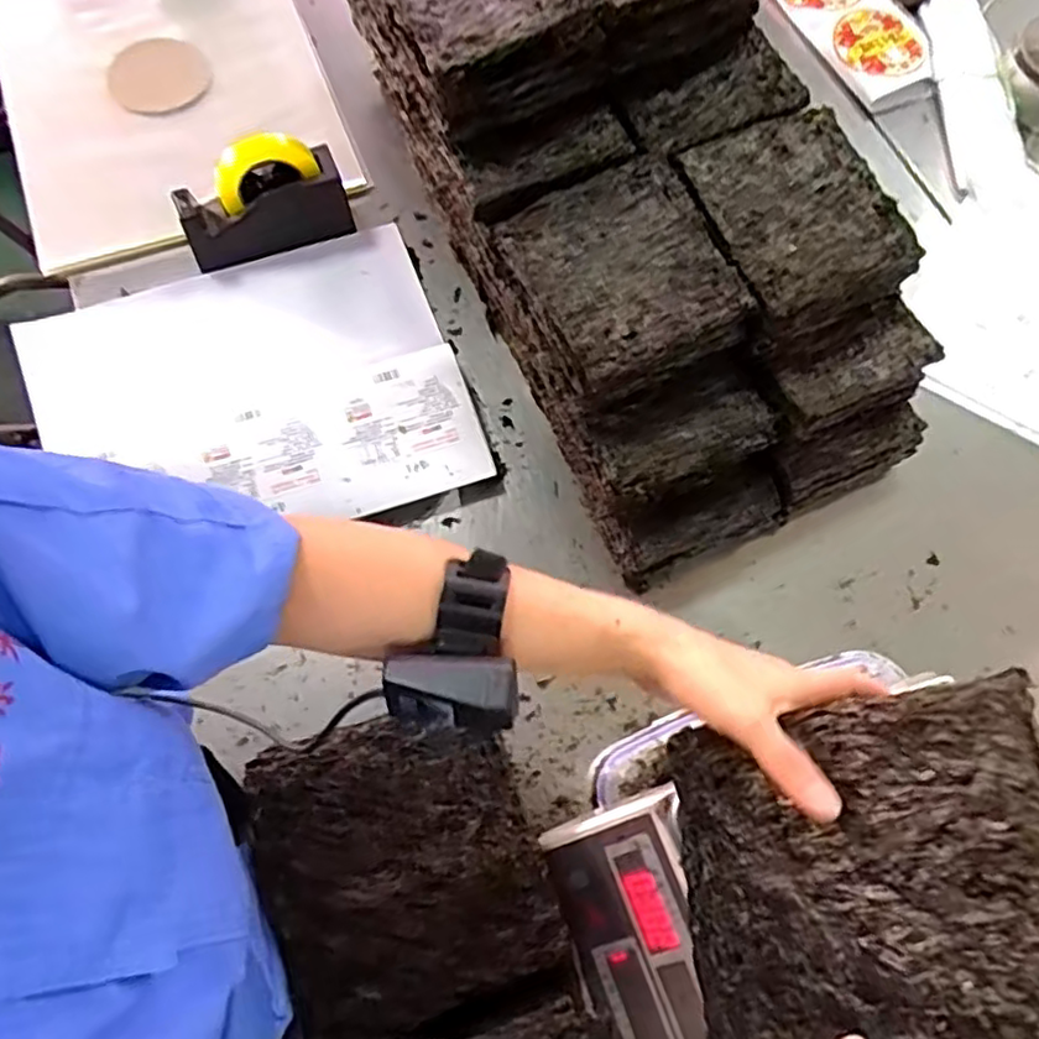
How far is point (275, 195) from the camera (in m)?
0.883
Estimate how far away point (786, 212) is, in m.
0.729
